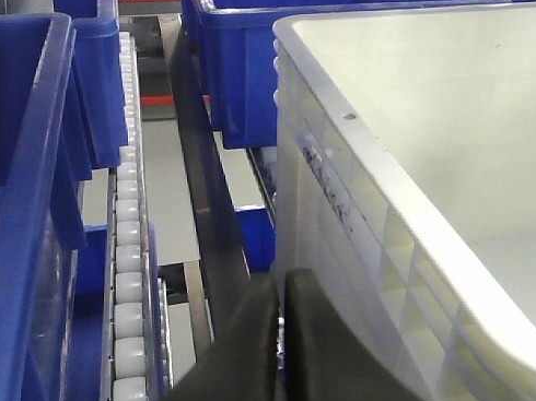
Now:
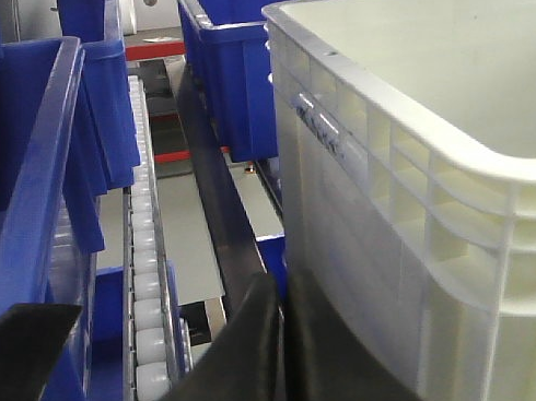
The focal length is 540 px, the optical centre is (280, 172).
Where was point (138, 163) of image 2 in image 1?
[126, 142]
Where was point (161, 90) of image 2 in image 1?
[153, 48]
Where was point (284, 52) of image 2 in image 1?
[295, 85]
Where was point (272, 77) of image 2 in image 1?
[278, 96]
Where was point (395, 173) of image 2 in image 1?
[412, 290]
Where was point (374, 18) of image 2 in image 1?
[392, 41]
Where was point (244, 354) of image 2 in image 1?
on the gripper
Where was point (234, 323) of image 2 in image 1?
on the gripper
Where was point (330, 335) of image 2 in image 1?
on the gripper
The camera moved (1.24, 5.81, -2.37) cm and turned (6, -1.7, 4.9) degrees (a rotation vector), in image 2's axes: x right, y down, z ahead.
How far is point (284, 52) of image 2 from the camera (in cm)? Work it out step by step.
Same point in image 1: (295, 85)
Lens distortion: small
With the camera's turn undone = (295, 85) rotated by (-6, 1.7, -4.9) degrees = (306, 141)
Disparity in y = 141 - 52 = 89 px
Pixels from centre = 141 - 172 = -31 px
Depth = (focal length * move down - pixels from centre * move ahead) / disparity = (540 * 5.81 - (-31) * (-2.37)) / 89 = (3137.4 - 73.47) / 89 = 3063.93 / 89 = 34.4 cm
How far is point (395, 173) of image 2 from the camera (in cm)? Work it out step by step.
Same point in image 1: (412, 290)
Lens distortion: small
With the camera's turn undone = (412, 290) rotated by (-6, 1.7, -4.9) degrees = (446, 339)
Disparity in y = 339 - 173 = 166 px
Pixels from centre = 339 - 172 = 167 px
Depth = (focal length * move down - pixels from centre * move ahead) / disparity = (540 * 5.81 - 167 * (-2.37)) / 166 = (3137.4 - (-395.79)) / 166 = 3533.19 / 166 = 21.3 cm
